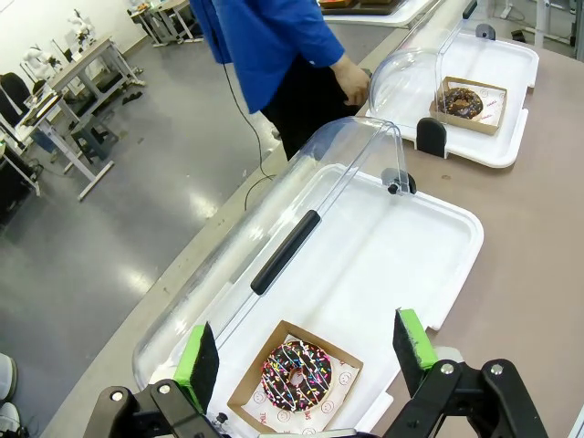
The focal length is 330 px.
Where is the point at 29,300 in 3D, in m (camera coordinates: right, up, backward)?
(-2.257, -0.663, -2.154)

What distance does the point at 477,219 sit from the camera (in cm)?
42.4

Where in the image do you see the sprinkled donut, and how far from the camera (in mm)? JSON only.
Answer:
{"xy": [297, 374], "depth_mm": 379}

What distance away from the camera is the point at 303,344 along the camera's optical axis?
40.2cm

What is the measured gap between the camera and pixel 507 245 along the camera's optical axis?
41.5cm

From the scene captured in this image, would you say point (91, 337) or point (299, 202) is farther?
point (91, 337)

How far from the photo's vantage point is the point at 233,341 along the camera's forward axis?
47.2cm

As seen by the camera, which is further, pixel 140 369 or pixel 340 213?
pixel 340 213

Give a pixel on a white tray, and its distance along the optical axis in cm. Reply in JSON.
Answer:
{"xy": [438, 247], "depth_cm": 44.6}

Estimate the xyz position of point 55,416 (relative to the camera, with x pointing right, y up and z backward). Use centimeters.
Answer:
(-152.3, -124.3, -146.5)

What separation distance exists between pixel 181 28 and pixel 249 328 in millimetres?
5093

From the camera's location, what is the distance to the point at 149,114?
10.335 feet

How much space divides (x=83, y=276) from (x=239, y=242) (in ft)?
7.55

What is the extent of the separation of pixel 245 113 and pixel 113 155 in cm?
148.5

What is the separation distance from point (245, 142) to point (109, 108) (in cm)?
281.2

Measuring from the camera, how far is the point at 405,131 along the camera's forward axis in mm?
566

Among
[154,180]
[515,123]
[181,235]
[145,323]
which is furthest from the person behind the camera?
[154,180]

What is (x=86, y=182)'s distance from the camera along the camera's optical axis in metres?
2.83

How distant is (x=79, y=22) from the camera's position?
3582mm
